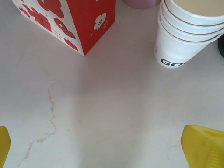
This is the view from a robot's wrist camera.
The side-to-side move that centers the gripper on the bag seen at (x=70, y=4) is 32 mm to the left.
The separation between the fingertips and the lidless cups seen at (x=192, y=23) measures 167 mm.
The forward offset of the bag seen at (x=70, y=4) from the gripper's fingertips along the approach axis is 176 mm.
